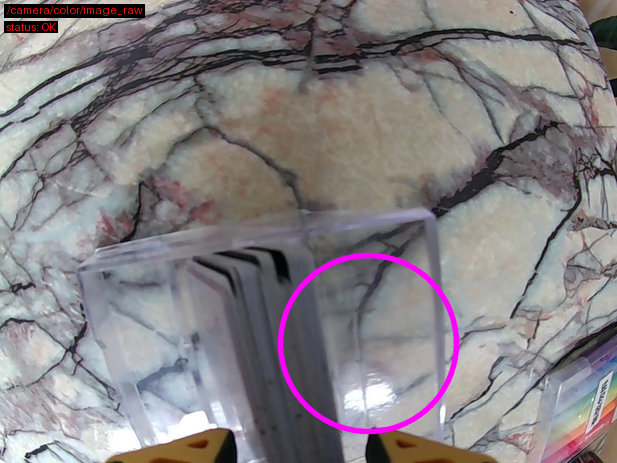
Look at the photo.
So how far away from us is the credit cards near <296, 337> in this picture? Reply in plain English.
The credit cards near <296, 337> appear at a camera distance of 83 mm.

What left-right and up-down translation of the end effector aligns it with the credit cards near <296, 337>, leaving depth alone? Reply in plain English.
Along its own axes, the gripper should go toward the credit cards near <296, 337> by 5 mm to the left and 26 mm up.

